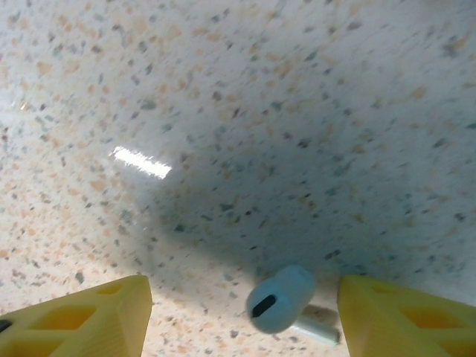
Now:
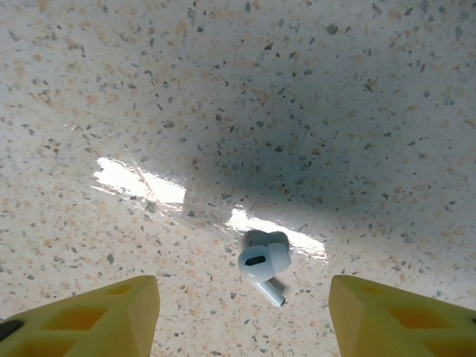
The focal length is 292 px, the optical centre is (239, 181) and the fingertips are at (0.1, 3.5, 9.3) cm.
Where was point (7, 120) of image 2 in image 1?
out of view
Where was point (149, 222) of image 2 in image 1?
[125, 236]
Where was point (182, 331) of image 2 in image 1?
out of view
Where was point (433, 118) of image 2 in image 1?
out of view
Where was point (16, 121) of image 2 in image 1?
out of view
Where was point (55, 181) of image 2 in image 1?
[6, 178]
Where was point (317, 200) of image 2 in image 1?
[355, 218]
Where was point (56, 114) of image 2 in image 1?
[0, 89]
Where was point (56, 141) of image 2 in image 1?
[3, 125]
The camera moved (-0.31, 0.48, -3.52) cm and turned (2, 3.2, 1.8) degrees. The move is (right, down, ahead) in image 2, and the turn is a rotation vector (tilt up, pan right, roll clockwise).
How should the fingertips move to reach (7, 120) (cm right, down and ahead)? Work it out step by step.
In image 1: out of view, so can't triangulate
Estimated depth ~ 12.4 cm
Right of the camera = (x - centre x) * depth / focal length = (7 - 239) * 12.4 / 292 = -9.9 cm
Down from the camera = (y - centre y) * depth / focal length = (120 - 181) * 12.4 / 292 = -2.6 cm
Offset = (right, down, depth) - fingertips = (-9.9, -2.6, 12.4) - (0.1, 3.5, 9.3) = (-10.0, -6.1, 3.1) cm
Between the fingers? no
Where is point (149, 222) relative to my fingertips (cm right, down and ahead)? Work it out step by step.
In image 1: (125, 236)
Lens distortion: small
Corrected for the turn = (125, 236) rotated by (-2, -3.2, -1.8) degrees = (107, 252)
Shift in x = 107 - 149 = -42 px
Pixels from centre = 107 - 239 = -132 px
Depth = (focal length * move right - pixels from centre * move ahead) / shift = (292 * (-0.31) - (-132) * (-3.52)) / (-42) = (-90.52 - 464.64) / (-42) = -555.16 / (-42) = 13.2 cm
Right of the camera = (x - centre x) * depth / focal length = (149 - 239) * 13.2 / 292 = -4.1 cm
Down from the camera = (y - centre y) * depth / focal length = (222 - 181) * 13.2 / 292 = 1.9 cm
Offset = (right, down, depth) - fingertips = (-4.1, 1.9, 13.2) - (0.1, 3.5, 9.3) = (-4.2, -1.6, 3.9) cm
Between the fingers? no
